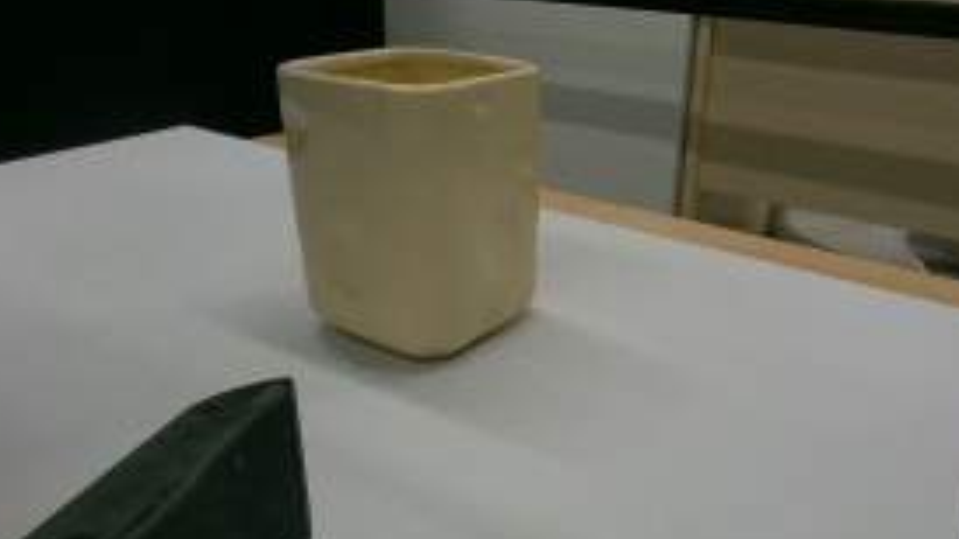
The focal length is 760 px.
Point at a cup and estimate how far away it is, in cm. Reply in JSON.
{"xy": [414, 197], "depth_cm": 27.2}
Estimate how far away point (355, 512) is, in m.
0.23
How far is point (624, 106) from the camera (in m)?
1.52
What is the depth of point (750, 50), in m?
1.38
